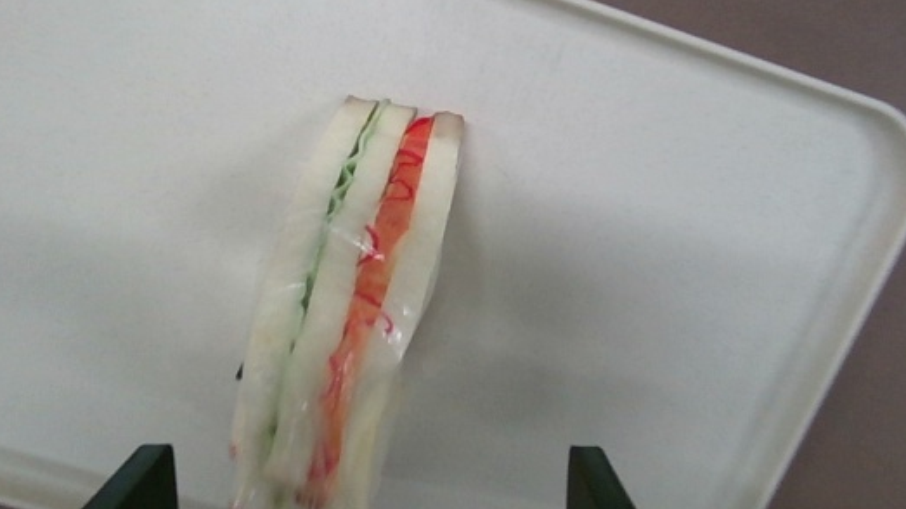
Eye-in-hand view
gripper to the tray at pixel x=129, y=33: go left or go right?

Left.

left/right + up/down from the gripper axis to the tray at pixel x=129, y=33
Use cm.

Left by 9.7 cm / up by 11.3 cm.

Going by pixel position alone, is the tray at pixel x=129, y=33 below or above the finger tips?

Above.

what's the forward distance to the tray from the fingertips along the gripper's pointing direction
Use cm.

10.3 cm.

